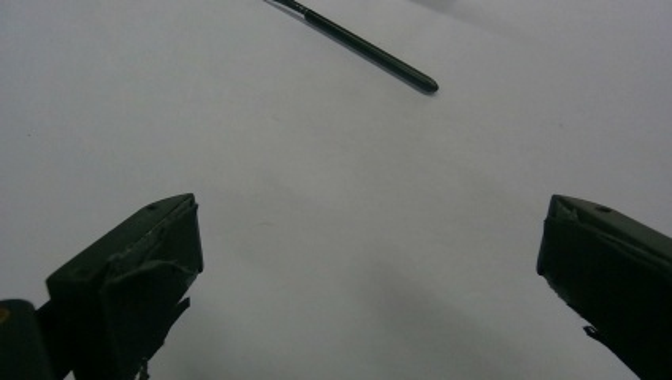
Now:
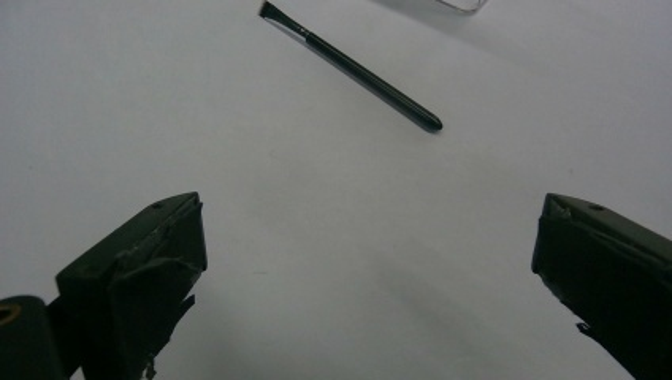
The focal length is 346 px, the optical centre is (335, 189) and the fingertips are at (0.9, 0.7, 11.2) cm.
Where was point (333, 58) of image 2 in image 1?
[331, 32]
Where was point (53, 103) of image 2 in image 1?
[53, 78]
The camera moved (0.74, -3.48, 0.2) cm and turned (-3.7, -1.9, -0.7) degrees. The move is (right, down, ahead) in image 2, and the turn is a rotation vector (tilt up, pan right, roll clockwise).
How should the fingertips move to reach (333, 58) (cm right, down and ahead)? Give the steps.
Match in image 1: (331, 32)
Lens distortion: small
Without the rotation = (331, 32) rotated by (3.7, 1.9, 0.7) degrees = (345, 4)
Parallax in y = 4 - 58 = -54 px
Pixels from centre = 4 - 189 = -185 px
Depth = (focal length * move down - pixels from centre * move ahead) / parallax = (346 * (-3.48) - (-185) * 0.2) / (-54) = (-1204.08 - (-37)) / (-54) = -1167.08 / (-54) = 21.6 cm
Right of the camera = (x - centre x) * depth / focal length = (333 - 335) * 21.6 / 346 = -0.1 cm
Down from the camera = (y - centre y) * depth / focal length = (58 - 189) * 21.6 / 346 = -8.2 cm
Offset = (right, down, depth) - fingertips = (-0.1, -8.2, 21.6) - (0.9, 0.7, 11.2) = (-1.0, -8.9, 10.4) cm
Is that point where the fingertips would close? no
